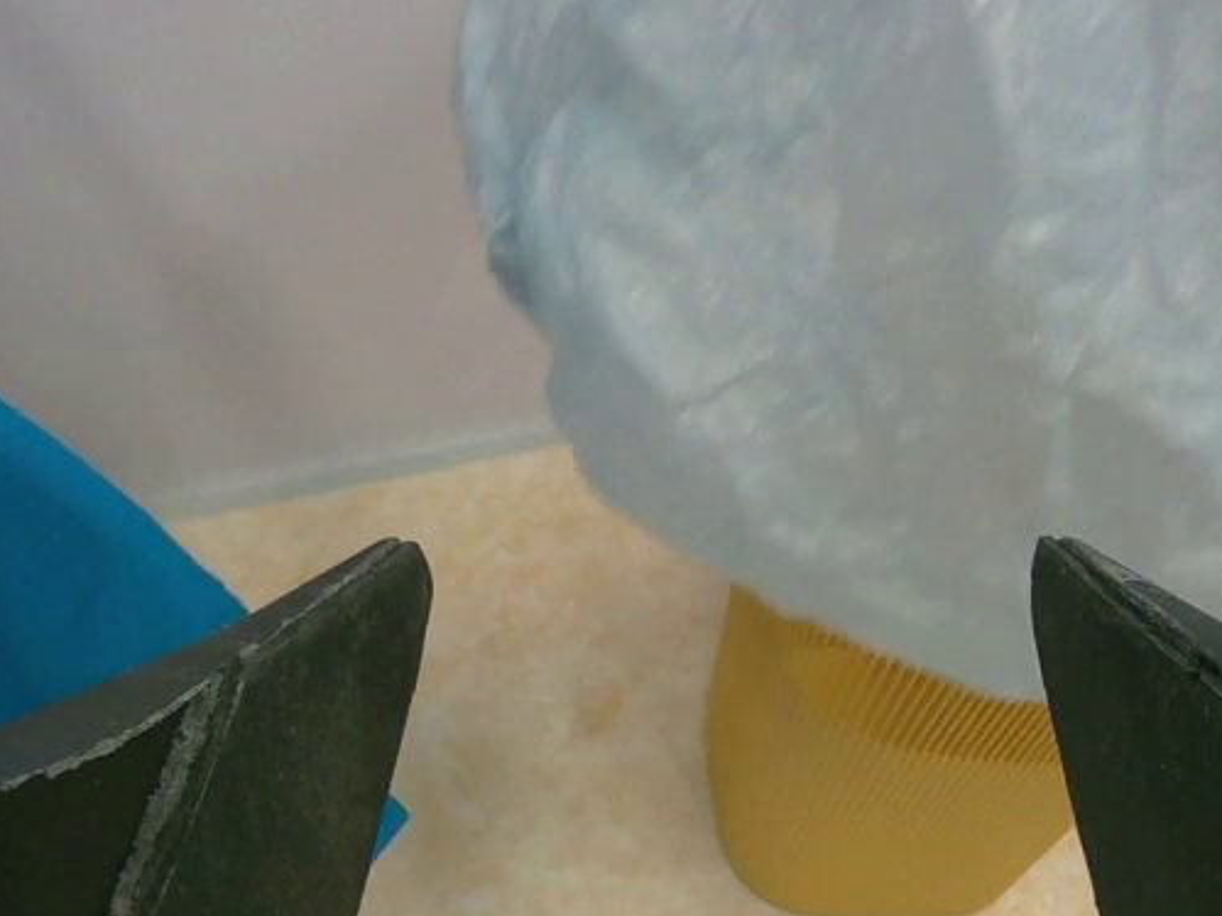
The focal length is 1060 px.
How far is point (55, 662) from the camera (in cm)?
26.4
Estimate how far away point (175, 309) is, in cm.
68.9
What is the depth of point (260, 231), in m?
0.684
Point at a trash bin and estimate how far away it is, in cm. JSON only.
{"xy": [873, 784], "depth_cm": 51.8}
